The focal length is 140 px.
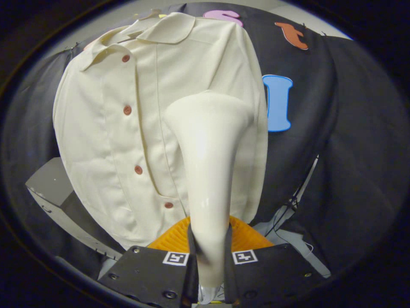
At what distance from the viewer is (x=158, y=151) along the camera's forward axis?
7.63 inches

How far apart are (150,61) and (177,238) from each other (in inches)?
9.41

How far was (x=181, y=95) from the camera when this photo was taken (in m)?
0.164

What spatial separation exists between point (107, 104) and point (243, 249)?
25.5 cm

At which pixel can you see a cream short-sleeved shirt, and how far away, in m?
(114, 127), 0.178 m

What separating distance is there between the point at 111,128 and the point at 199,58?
172mm

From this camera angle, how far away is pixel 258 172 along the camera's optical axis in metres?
0.261

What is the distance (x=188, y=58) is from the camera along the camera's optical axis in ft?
0.480

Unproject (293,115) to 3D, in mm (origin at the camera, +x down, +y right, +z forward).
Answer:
(-216, 412, 544)

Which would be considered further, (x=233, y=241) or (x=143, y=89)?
(x=143, y=89)

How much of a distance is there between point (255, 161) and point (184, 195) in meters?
0.146

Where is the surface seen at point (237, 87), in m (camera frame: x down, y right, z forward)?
(-0.108, 0.043, 0.171)

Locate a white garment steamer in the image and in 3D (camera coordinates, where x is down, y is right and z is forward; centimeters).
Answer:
[210,171], at (1.5, 0.4, 10.1)

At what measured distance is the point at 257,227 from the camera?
1103 mm

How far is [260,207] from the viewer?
32.39 inches

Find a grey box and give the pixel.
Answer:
(48, 183)

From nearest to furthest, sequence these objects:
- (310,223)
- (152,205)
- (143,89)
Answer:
1. (143,89)
2. (152,205)
3. (310,223)

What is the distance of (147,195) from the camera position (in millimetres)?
218

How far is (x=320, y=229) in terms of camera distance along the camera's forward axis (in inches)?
25.93

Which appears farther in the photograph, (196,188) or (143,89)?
(143,89)
